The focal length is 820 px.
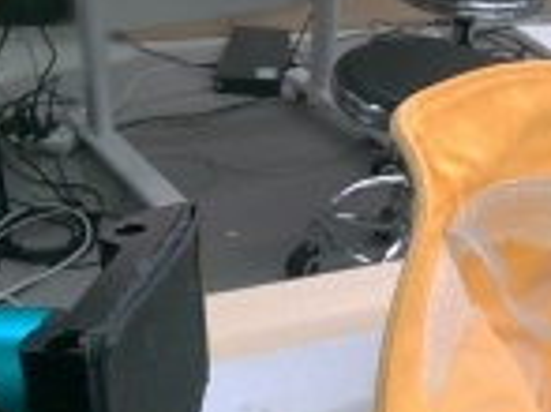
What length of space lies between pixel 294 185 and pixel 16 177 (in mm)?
591

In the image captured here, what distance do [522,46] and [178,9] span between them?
4.266ft

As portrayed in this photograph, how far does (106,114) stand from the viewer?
183.0cm

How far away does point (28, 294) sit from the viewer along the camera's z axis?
1.47 m

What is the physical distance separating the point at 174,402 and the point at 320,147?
1909mm

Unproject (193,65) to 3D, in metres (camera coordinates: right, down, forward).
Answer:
(-0.234, -0.410, 2.424)

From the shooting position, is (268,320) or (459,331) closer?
(459,331)

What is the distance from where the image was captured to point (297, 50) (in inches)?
96.83

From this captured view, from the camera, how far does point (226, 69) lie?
228.8 cm

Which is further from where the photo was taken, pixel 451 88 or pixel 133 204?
pixel 133 204

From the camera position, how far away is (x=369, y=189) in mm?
1683

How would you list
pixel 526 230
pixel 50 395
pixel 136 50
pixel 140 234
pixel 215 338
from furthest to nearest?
pixel 136 50 > pixel 215 338 > pixel 526 230 > pixel 140 234 > pixel 50 395

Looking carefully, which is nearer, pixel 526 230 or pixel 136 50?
pixel 526 230

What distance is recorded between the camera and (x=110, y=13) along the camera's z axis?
5.785ft

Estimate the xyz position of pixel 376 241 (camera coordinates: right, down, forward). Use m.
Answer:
(0.194, 0.067, 1.529)

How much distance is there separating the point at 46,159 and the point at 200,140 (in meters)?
0.36

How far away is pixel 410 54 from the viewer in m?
1.33

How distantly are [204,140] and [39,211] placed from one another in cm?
50.0

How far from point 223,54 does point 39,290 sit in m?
1.10

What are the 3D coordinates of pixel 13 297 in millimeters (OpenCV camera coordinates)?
(-453, 161, 1465)

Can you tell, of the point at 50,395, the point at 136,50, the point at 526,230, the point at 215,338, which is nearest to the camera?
the point at 50,395

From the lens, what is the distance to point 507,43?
2.68m

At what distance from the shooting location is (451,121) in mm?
275
